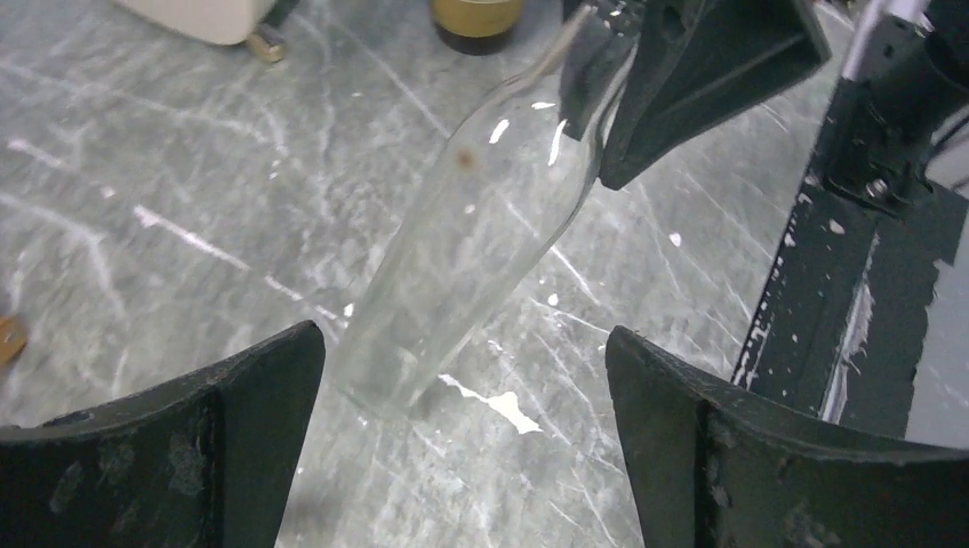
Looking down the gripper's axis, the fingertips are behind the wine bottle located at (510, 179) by 5 centimetres.
